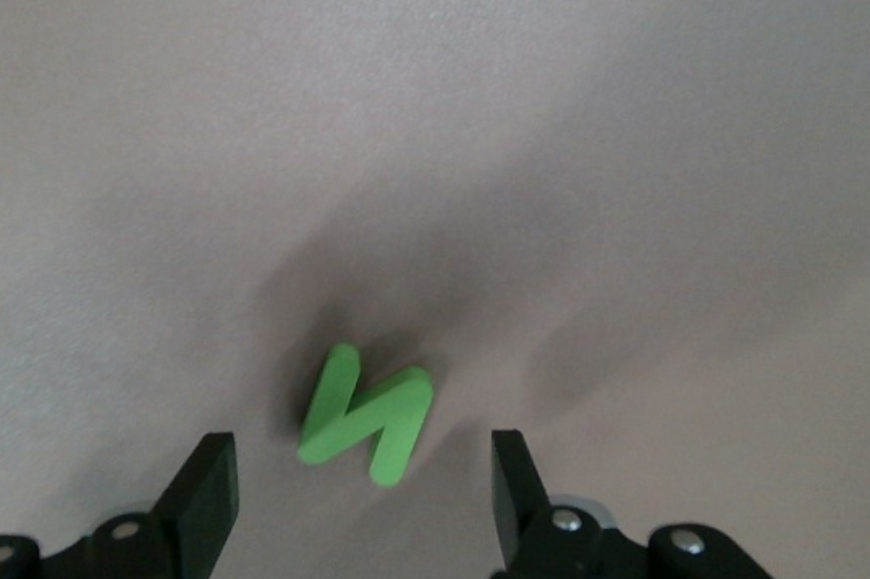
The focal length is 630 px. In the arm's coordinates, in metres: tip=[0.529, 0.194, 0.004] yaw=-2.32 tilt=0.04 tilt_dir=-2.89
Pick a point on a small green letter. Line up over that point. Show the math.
Small green letter: at (392, 409)
Going straight down, the gripper lands at: (363, 447)
Offset right in the picture ≈ 0.007 m
Offset up in the picture ≈ 0.011 m
Picture right, in the arm's axes = (cos(yaw), sin(yaw)) = (cos(-2.32), sin(-2.32)) = (-0.681, -0.732)
Picture up, in the arm's axes = (-sin(yaw), cos(yaw)) = (0.732, -0.681)
Move = offset right × picture right + offset up × picture up = 0.007 × (-0.681, -0.732) + 0.011 × (0.732, -0.681) = (0.003, -0.013) m
Goal = tip + move = (0.529, 0.194) + (0.003, -0.013) = (0.532, 0.181) m
Distance to move = √(0.003² + (-0.013)²) = 0.013 m
Already lined up (within 0.02 m)? 0.013 < 0.02, so yes
